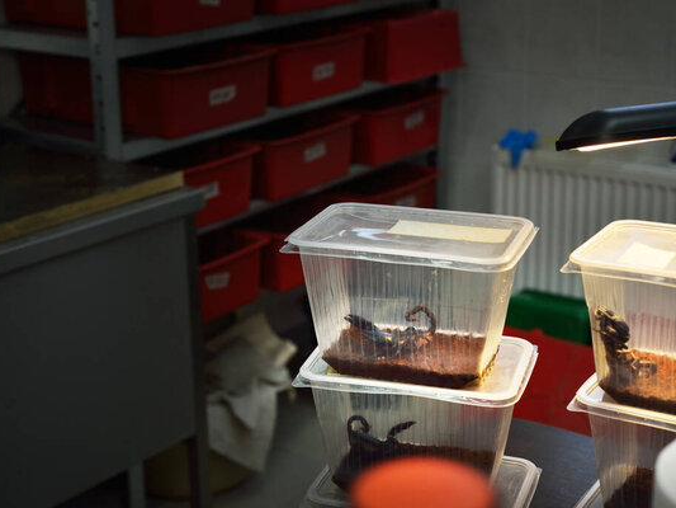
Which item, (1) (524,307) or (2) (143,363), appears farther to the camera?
(1) (524,307)

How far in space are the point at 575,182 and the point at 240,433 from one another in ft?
4.33

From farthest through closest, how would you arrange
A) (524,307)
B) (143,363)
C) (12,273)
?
(524,307)
(143,363)
(12,273)

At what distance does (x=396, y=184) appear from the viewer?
10.7ft

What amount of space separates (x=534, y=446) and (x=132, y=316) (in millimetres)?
1073

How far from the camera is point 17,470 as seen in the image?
71.2 inches

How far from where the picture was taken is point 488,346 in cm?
100

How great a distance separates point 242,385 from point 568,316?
1010mm

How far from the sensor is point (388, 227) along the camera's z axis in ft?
3.41

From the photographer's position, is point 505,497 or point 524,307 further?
point 524,307

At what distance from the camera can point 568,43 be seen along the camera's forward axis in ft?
10.0

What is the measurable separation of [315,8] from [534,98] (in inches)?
36.4

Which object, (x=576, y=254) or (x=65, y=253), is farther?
(x=65, y=253)

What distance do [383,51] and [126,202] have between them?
4.01ft

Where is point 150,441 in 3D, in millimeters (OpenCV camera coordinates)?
(-424, 423, 2104)

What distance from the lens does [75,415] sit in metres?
1.90

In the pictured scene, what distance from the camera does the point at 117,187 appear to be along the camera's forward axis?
1.95 m

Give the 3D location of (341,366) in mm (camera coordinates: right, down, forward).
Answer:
(4, 122, 1013)

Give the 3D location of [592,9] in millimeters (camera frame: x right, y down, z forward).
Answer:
(812, -778, 2983)

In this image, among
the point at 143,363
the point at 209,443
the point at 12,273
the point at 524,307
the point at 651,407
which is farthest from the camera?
the point at 524,307

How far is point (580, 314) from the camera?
2834mm

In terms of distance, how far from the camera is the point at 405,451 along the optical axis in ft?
3.21

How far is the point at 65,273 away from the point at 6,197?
0.67 ft
